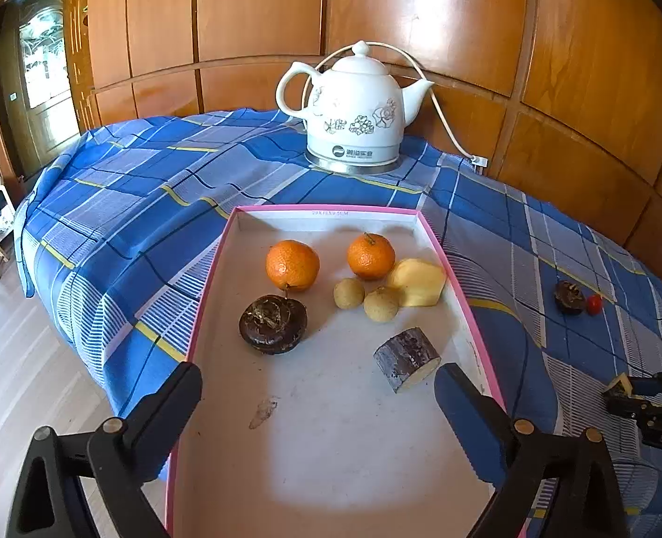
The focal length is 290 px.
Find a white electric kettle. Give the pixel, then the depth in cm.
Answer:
(353, 111), 34.5 cm

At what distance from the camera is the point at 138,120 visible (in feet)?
1.988

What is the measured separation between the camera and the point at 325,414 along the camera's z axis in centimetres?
16.2

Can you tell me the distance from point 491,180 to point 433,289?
36.9 centimetres

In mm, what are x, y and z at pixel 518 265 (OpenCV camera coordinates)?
(225, -6, 293)

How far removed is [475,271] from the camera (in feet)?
0.805

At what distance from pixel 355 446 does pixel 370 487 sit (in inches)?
1.10

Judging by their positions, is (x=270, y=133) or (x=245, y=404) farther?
(x=270, y=133)

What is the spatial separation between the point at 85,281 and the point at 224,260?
15.7cm

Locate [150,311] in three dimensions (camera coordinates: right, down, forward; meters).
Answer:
(-0.151, 0.035, 0.207)

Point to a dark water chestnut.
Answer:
[274,324]

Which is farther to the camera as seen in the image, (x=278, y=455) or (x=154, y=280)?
(x=154, y=280)

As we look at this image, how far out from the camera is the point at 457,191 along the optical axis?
1.275ft

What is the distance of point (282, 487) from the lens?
0.413ft

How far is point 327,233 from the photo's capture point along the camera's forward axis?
0.950 feet

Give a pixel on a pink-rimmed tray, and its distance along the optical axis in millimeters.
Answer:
(470, 326), 186 millimeters

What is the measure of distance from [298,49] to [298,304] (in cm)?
58.1

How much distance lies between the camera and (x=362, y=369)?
18.6 centimetres

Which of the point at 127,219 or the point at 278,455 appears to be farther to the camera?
the point at 127,219

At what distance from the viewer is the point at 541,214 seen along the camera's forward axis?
401 millimetres
